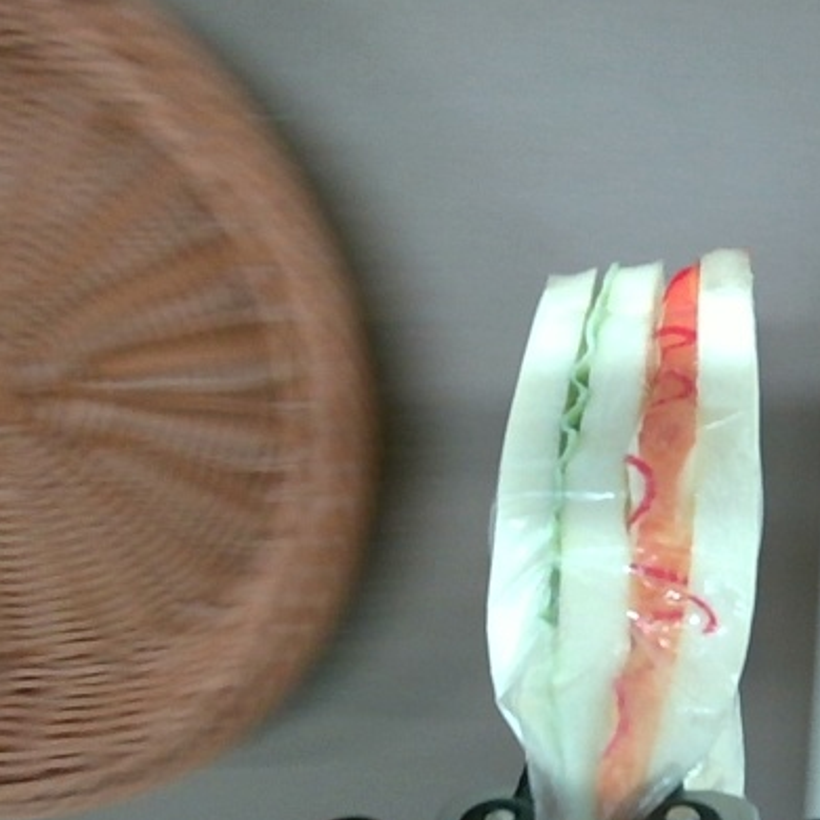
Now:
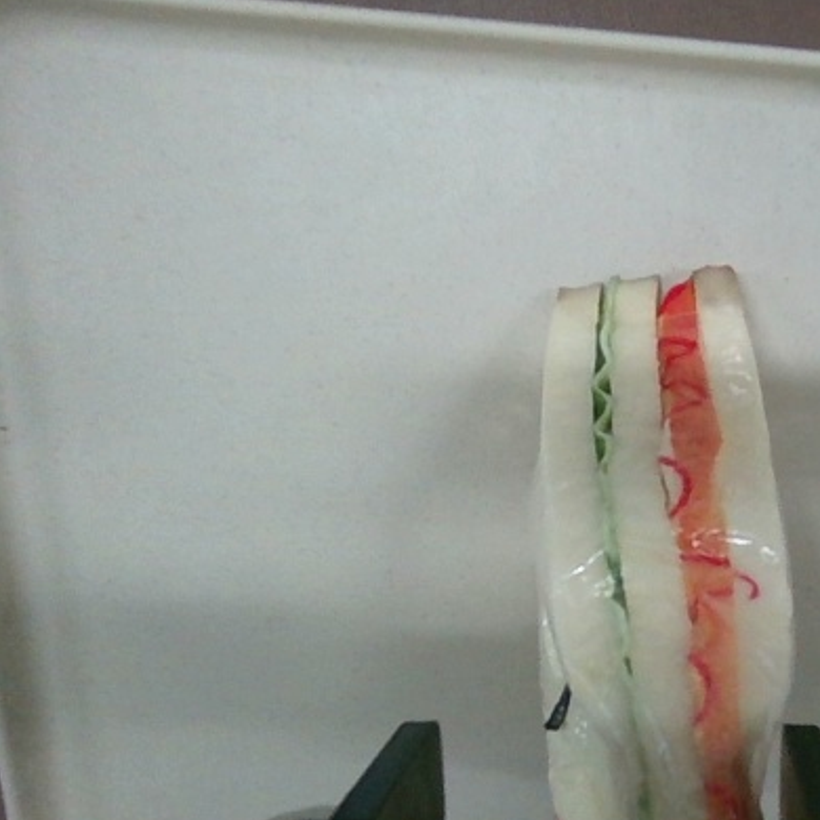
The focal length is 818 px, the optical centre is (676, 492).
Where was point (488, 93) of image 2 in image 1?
out of view
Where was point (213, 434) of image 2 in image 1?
out of view
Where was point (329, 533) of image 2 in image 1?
out of view
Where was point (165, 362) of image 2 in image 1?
out of view
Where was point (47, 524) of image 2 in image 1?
out of view
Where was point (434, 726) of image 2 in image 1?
on the gripper
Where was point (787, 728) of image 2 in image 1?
on the gripper
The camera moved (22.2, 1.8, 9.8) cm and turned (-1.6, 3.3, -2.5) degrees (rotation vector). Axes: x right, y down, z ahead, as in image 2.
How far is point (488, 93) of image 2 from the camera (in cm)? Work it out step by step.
Same point in image 1: out of view, so can't triangulate
Estimated depth: about 19.4 cm
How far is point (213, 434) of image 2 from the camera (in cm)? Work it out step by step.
Same point in image 1: out of view, so can't triangulate
Estimated depth: about 21.5 cm
